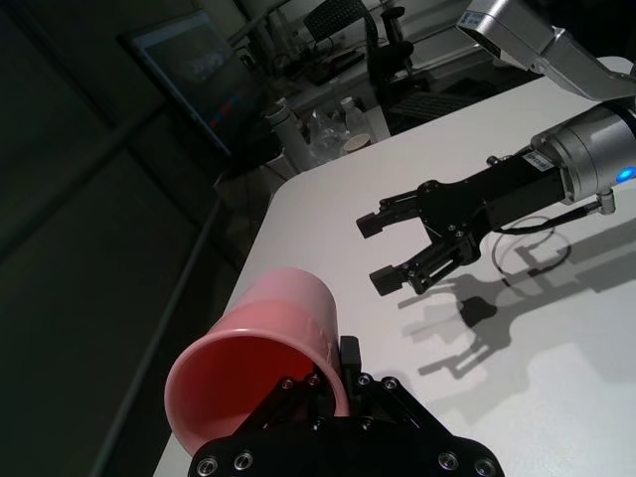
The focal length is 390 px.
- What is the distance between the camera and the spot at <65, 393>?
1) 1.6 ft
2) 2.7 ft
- 2) 2.7 ft
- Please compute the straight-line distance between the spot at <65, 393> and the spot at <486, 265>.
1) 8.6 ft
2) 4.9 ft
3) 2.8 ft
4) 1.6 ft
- 3) 2.8 ft
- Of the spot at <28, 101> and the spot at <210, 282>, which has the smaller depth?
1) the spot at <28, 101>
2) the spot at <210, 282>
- 1) the spot at <28, 101>
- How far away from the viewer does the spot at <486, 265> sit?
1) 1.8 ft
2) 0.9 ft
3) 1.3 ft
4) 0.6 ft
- 3) 1.3 ft
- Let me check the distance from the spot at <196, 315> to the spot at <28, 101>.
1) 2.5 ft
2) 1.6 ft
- 1) 2.5 ft
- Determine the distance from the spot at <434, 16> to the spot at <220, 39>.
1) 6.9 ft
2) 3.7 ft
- 1) 6.9 ft
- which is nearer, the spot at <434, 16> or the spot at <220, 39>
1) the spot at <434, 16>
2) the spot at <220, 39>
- 2) the spot at <220, 39>
